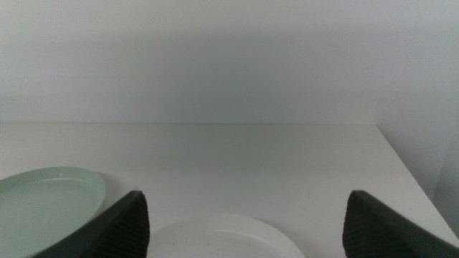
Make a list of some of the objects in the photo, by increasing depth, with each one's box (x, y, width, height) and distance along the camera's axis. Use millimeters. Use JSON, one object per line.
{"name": "white plate", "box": [148, 214, 156, 44], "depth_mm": 365}
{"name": "light green plate", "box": [0, 167, 105, 91], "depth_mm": 424}

